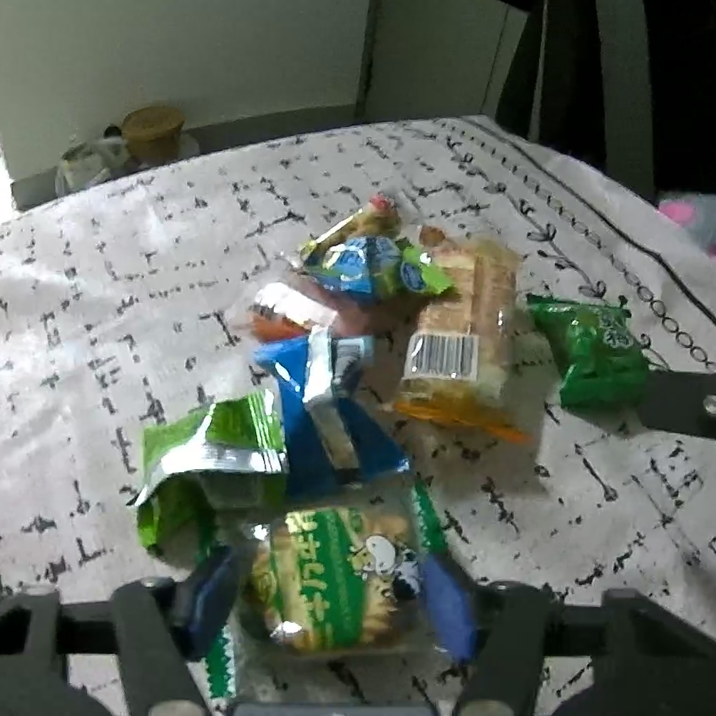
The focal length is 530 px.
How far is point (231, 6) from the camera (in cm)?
87.5
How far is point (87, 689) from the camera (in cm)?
14.6
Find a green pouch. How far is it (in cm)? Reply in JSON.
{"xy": [601, 362], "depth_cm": 20.4}
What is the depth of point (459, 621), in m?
0.100
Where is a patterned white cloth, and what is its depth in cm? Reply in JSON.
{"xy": [78, 326], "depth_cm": 22.5}
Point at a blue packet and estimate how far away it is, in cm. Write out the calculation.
Position in the image: (336, 446)
Edges: (306, 337), (349, 484)
Apparent span = √((349 - 306)² + (484 - 337)²) = 153 px
True span ≈ 5.5 cm
Distance = focal length · true span / apparent span = 530 · 5.5 / 153 = 19.1 cm
